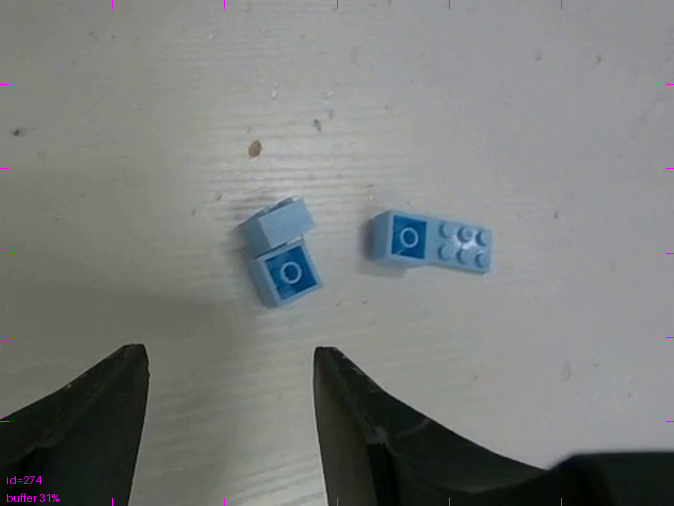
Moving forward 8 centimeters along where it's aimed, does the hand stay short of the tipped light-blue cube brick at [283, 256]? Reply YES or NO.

NO.

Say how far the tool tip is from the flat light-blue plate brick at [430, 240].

About 9.0 centimeters.

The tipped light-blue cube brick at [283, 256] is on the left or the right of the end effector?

Right.

